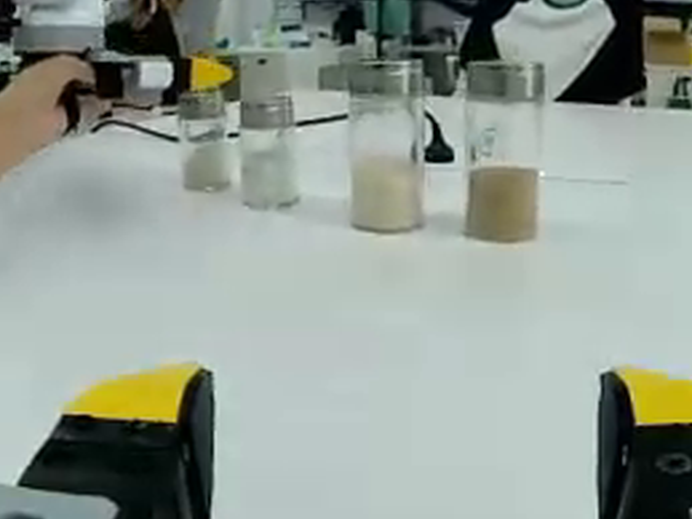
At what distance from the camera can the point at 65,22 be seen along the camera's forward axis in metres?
0.36

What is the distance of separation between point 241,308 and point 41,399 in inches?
4.84

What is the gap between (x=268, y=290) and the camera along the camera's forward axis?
326mm

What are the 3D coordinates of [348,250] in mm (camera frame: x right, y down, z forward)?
(2, -6, 383)

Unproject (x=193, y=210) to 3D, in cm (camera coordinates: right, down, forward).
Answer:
(-12.8, -3.8, 46.4)

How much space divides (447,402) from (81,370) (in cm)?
16.3

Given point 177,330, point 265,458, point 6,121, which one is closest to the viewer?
point 265,458

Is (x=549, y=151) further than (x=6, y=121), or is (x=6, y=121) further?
(x=549, y=151)

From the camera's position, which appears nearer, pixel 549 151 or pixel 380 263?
pixel 380 263

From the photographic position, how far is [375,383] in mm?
240

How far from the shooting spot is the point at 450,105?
3.451 feet

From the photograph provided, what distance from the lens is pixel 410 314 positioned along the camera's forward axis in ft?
0.97

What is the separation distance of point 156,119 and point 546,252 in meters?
0.77

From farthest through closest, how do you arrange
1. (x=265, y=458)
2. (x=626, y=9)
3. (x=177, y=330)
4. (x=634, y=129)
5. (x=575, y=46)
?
(x=575, y=46) > (x=626, y=9) > (x=634, y=129) > (x=177, y=330) > (x=265, y=458)

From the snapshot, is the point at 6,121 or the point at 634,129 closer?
the point at 6,121

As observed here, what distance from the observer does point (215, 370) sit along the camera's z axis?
0.25m

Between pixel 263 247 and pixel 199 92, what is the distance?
0.574 feet

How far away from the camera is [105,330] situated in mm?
277

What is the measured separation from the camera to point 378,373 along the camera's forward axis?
0.25m

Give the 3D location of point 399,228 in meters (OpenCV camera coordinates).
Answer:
(0.038, -0.022, 0.405)

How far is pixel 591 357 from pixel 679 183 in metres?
0.35

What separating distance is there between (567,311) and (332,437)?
0.15m

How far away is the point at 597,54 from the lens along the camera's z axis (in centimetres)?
103.1
